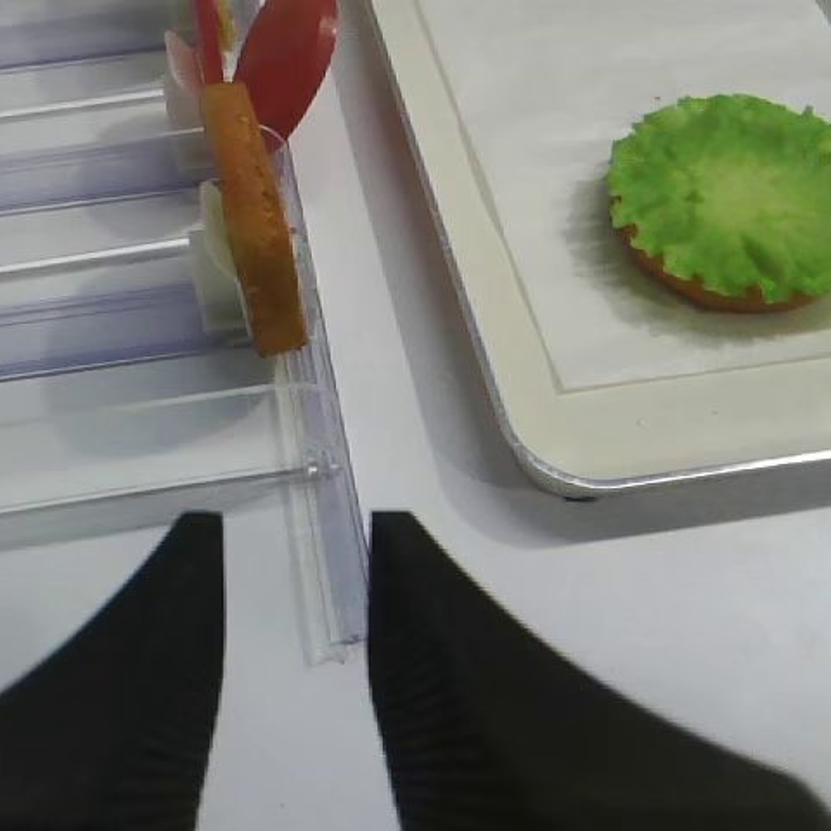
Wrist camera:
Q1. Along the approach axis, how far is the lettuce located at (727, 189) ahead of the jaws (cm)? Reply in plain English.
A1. The approach-axis offset between the TCP and the lettuce located at (727, 189) is 29.2 cm.

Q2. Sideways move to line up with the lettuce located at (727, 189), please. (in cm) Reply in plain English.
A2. Taken left-right from the claw, the lettuce located at (727, 189) is located 20.2 cm right.

